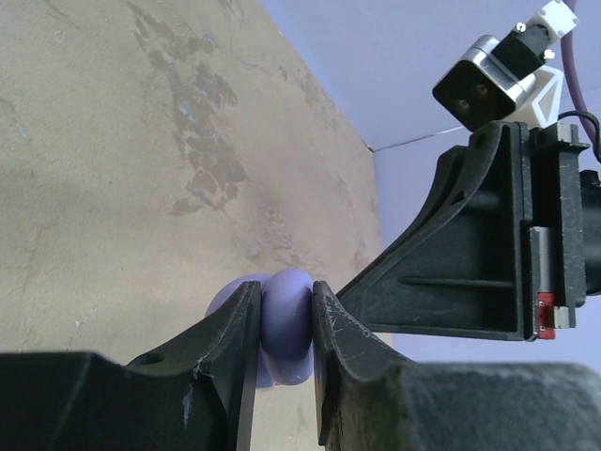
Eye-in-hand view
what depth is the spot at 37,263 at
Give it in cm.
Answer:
19.0 cm
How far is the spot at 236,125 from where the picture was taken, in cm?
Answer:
38.2 cm
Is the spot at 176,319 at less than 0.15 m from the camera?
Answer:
nope
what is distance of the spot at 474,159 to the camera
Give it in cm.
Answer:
17.5 cm
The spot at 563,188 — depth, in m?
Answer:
0.157 m
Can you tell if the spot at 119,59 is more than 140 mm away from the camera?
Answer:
yep
